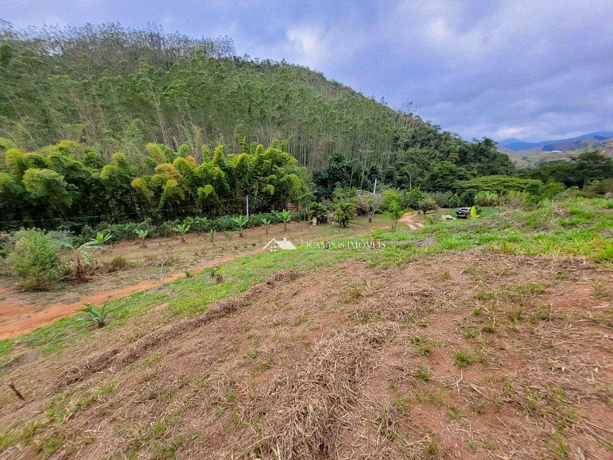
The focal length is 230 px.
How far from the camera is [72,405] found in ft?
6.70

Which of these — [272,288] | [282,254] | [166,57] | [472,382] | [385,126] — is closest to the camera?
[472,382]

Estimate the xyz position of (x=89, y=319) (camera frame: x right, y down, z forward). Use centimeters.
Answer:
(-389, 160, 408)

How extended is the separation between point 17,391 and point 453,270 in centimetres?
523

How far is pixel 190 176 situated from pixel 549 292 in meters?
13.7

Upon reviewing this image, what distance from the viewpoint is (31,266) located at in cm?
579

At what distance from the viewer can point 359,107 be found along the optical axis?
27172 mm

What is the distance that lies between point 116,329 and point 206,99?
18.1 meters

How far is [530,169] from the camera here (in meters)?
33.6

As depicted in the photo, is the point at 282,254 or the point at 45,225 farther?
the point at 45,225

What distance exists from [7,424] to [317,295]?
3237 mm

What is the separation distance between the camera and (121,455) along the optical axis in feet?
5.02

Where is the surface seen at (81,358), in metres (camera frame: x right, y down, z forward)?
(-2.93, 1.67, 2.95)

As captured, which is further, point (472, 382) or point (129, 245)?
point (129, 245)

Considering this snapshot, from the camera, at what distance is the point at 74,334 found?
3.87 metres

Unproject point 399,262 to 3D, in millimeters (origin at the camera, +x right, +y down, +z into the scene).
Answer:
(1650, 583, 4035)

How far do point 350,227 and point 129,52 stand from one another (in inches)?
1641

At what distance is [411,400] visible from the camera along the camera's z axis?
1537 mm

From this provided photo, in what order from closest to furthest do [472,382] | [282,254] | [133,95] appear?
[472,382]
[282,254]
[133,95]

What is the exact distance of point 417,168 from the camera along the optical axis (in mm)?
27953

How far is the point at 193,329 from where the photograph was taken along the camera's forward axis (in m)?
3.11

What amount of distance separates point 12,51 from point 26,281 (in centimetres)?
2318

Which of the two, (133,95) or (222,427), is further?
(133,95)
